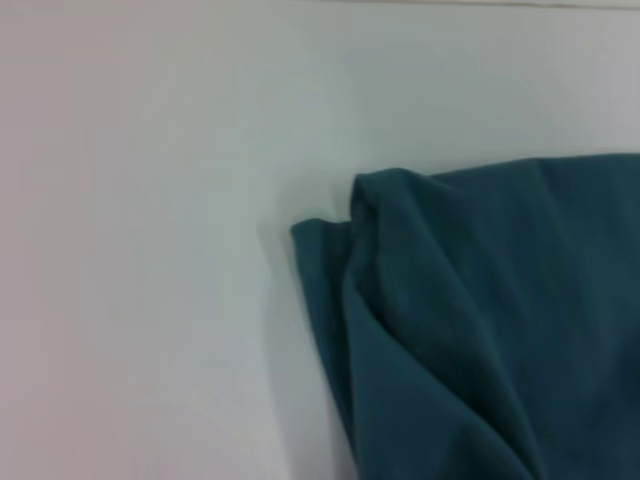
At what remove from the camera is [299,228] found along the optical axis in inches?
9.50

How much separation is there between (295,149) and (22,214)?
0.11 metres

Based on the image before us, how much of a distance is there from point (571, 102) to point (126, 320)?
9.80 inches

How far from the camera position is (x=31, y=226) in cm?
22.7

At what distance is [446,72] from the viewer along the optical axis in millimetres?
312

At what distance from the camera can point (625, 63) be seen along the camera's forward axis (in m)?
0.35

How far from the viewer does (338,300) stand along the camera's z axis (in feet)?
0.76

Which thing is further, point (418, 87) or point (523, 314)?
point (418, 87)

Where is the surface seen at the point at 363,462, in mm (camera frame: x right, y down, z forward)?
(17, 74, 206)

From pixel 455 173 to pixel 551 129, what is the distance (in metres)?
0.07

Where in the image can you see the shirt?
(480, 331)

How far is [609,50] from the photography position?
1.149ft

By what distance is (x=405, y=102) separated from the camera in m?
0.30

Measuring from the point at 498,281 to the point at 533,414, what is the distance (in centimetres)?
5.3

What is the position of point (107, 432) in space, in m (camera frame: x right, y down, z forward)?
(-0.068, 0.062, 0.202)

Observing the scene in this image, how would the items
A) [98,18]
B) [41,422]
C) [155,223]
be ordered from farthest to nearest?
[98,18] > [155,223] > [41,422]

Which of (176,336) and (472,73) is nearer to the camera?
(176,336)

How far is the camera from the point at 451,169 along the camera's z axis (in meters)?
0.28
